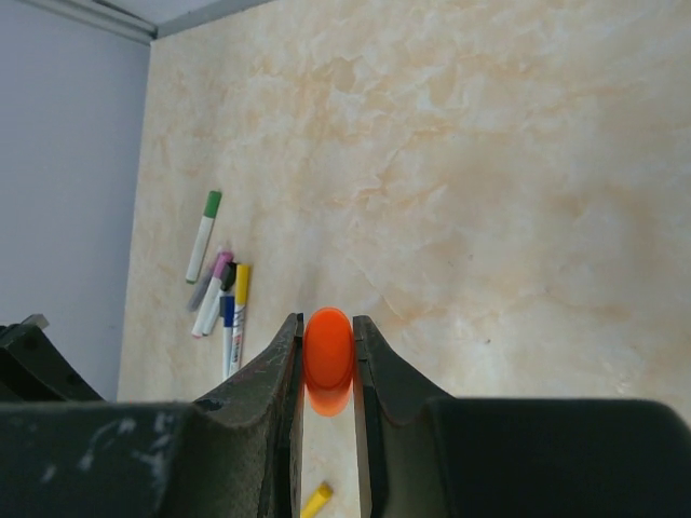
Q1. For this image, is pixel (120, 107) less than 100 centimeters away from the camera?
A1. Yes.

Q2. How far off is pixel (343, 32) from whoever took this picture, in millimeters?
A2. It's roughly 343 millimeters from the lens.

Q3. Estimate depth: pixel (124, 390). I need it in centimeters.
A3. Depth: 71.8 centimeters.

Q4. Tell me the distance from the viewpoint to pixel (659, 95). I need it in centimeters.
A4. That's 19.3 centimeters.

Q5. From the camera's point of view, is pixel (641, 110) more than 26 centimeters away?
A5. No.

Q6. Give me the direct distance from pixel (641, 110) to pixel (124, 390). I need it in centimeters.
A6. My estimate is 79.0 centimeters.

